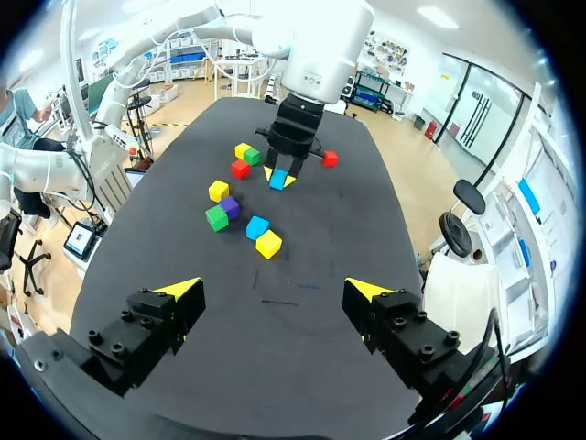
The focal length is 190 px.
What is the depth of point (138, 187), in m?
0.375
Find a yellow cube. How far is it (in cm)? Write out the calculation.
Pixel: (269, 242)
Opposite edges: (260, 252), (277, 235)
Size in pixels = sqrt((277 - 260)^2 + (252 - 235)^2) = 24 px
Actual size: about 3.9 cm
Depth = focal length * actual size / size in pixels = 190 * 3.9 / 24 = 30.9 cm
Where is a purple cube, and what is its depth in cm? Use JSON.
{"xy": [231, 206], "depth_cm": 34.1}
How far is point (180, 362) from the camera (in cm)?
19.1
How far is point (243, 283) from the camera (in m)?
0.290
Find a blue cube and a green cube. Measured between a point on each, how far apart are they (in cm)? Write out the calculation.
Blue cube: at (257, 226), depth: about 32.4 cm
Green cube: at (216, 217), depth: about 32.3 cm
Gap across the image: about 7.4 cm
Depth gap = 32.4 - 32.3 = 0.1 cm
Distance = sqrt(gap across the image^2 + depth gap^2) = sqrt(7.4^2 + 0.1^2) = 7.4 cm
